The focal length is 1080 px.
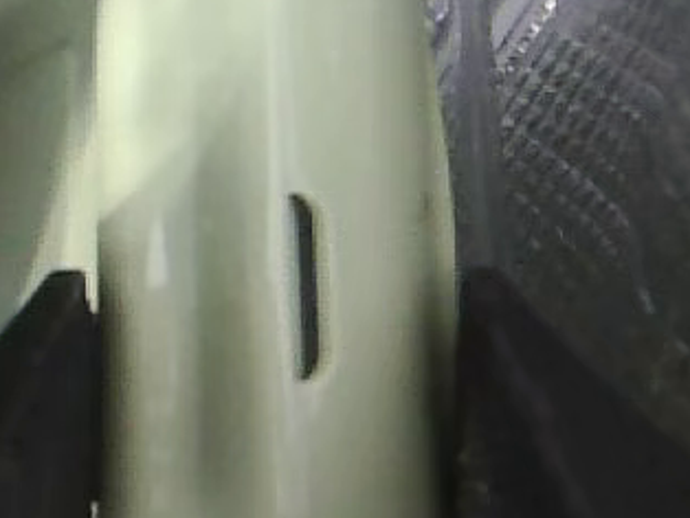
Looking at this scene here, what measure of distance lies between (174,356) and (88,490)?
0.74 inches

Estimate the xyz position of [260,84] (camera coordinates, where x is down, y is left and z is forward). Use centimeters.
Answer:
(-1.5, 0.7, 9.5)

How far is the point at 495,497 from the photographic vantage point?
3.93 inches

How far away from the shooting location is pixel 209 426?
0.315ft

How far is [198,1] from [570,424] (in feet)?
0.163

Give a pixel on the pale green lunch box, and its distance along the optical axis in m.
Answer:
[212, 178], 0.097 m

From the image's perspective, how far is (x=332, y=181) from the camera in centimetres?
9.5

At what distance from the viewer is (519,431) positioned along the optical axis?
0.300ft

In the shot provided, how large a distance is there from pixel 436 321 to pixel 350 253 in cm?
1.4

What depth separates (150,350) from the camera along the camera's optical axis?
10.0cm

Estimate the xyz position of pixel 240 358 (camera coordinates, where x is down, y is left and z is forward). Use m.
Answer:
(0.009, 0.009, 0.094)

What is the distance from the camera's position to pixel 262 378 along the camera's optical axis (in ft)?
0.304

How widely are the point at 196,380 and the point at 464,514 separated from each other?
31 mm

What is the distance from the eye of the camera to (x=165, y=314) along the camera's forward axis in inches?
3.91

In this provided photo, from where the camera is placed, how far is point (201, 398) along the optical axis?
9.7 centimetres
